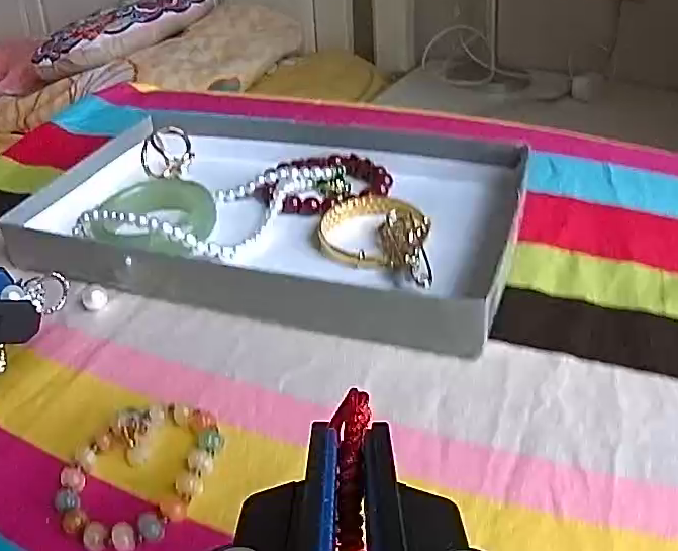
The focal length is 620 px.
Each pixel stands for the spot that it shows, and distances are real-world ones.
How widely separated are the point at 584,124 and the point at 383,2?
0.477m

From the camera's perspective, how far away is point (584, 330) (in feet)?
0.907

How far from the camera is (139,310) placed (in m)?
0.312

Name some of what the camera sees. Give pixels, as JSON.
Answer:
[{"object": "grey jewelry tray", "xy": [474, 286]}, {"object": "red string bracelet", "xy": [355, 514]}, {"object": "pastel bead bracelet", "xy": [140, 473]}]

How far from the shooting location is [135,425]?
235 mm

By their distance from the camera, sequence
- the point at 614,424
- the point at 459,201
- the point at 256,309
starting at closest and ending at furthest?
the point at 614,424 → the point at 256,309 → the point at 459,201

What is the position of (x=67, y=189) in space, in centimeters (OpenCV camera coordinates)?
(-18.4, -5.9, 39.2)

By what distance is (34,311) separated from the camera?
237 millimetres

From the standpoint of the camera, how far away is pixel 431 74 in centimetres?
106.5

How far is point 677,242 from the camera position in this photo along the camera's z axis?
33.3 centimetres

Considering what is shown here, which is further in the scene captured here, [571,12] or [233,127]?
[571,12]

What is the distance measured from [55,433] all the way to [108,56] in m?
0.935

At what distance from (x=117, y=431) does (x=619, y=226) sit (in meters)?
0.298

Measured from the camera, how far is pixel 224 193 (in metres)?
0.394

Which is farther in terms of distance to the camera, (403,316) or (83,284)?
(83,284)

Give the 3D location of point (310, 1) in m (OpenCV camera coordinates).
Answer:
(-0.058, -0.553, 1.175)

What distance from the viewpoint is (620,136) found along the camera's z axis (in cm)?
81.2

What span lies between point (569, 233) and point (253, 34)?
3.063ft
